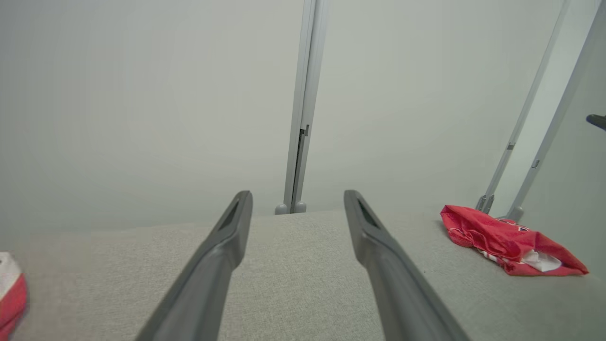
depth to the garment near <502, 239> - 37.7 cm
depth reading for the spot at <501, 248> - 37.3 cm
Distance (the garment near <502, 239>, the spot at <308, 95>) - 55.1 cm
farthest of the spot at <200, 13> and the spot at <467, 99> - the spot at <467, 99>
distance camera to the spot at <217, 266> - 6.8 cm
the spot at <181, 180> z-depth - 63.0 cm
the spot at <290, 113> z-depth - 66.3 cm
